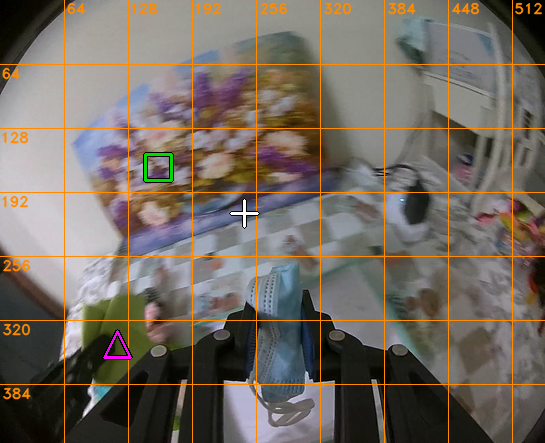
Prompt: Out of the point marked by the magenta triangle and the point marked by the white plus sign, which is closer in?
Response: Looking at the point marked by the magenta triangle and the point marked by the white plus sign, the camera sits closer to the point marked by the magenta triangle.

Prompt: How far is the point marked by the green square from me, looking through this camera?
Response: The point marked by the green square has a depth from the camera of 396 mm.

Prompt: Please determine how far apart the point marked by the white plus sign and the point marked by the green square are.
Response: The Euclidean distance from the point marked by the white plus sign to the point marked by the green square measures 232 mm.

